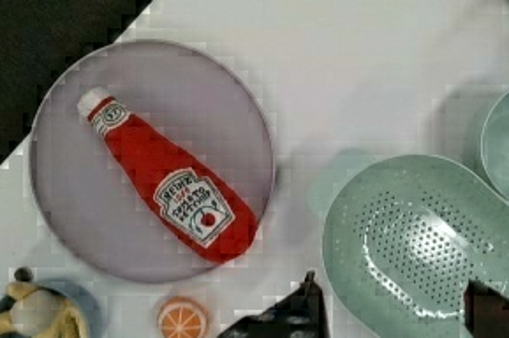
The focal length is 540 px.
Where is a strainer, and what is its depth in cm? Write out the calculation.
Location: (448, 264)
Endpoints: (382, 337), (501, 200)
Size in the image = sqrt((501 - 382)**2 + (337 - 200)**2) = 181 px
Actual size ~ 17.8 cm
Depth = focal length * actual size / size in the image = 540 * 17.8 / 181 = 53.1 cm
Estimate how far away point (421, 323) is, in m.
0.561
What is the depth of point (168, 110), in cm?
58.3
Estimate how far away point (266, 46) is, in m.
0.591
